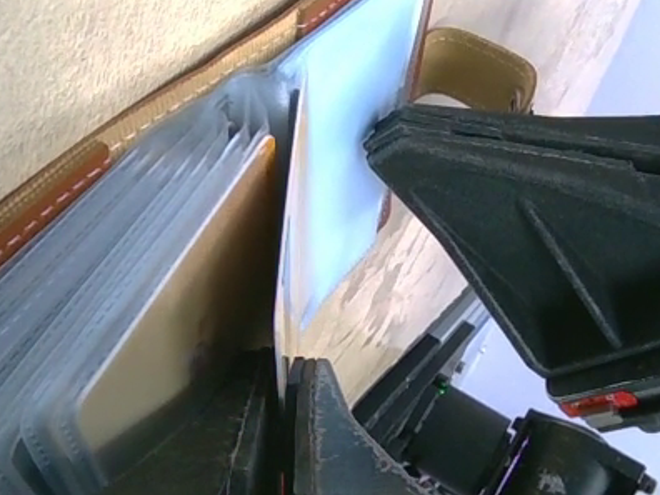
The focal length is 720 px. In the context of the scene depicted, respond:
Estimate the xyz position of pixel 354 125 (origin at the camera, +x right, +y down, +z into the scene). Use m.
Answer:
(0.006, -0.028, 0.163)

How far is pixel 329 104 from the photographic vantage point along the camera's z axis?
148mm

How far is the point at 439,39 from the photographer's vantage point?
0.636ft

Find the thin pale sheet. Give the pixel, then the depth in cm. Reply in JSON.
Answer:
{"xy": [292, 232], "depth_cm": 14.1}

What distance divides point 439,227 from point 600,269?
1.66 inches

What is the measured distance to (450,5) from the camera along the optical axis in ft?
0.67

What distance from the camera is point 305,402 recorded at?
0.11 metres

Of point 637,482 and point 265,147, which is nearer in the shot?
point 265,147

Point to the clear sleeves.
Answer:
(25, 379)

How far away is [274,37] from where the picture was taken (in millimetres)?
124

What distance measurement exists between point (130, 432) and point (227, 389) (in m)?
0.02

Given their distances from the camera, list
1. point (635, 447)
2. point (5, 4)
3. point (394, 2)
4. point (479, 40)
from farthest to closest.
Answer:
point (635, 447) → point (479, 40) → point (394, 2) → point (5, 4)

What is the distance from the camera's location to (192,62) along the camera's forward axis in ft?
0.37

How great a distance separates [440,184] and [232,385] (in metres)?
0.08

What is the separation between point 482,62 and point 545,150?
0.04m

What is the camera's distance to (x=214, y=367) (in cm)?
12.3

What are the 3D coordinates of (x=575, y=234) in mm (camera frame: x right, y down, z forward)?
(60, -3, 176)

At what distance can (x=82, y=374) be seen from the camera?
8.7 centimetres

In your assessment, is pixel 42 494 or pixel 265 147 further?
pixel 265 147
